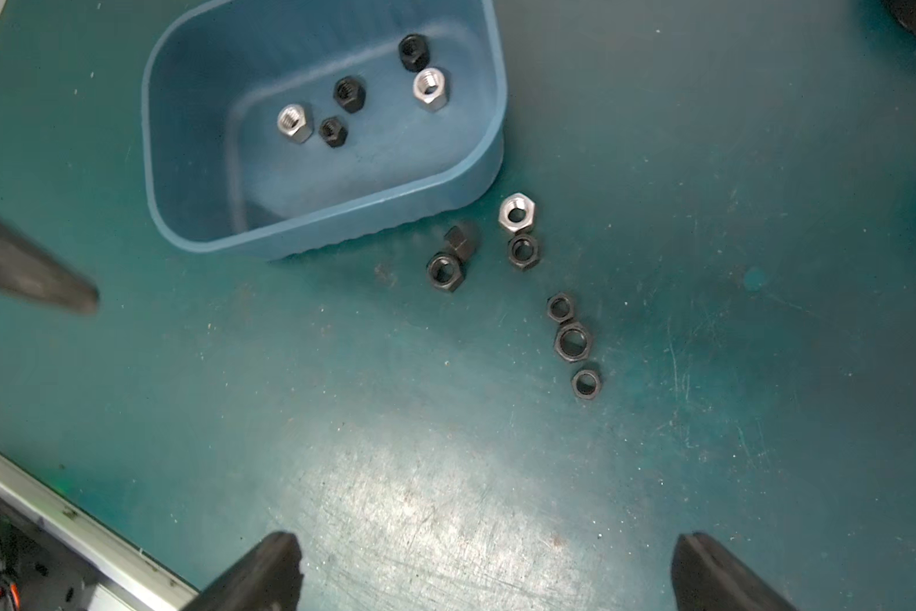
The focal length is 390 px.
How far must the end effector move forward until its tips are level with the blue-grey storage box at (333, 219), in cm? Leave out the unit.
18.9

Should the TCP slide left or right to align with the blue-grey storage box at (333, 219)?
left

